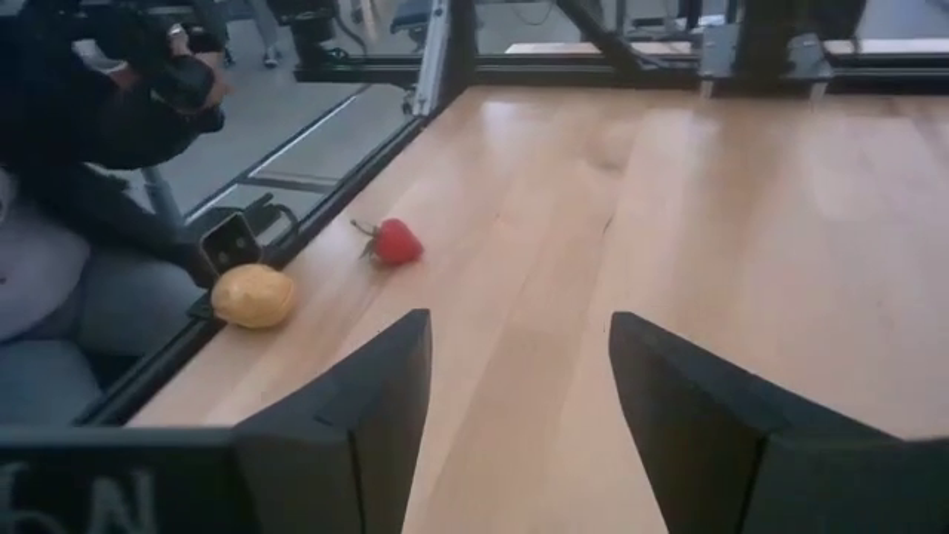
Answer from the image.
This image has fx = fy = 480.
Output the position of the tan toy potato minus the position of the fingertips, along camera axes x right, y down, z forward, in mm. [-150, -2, 198]
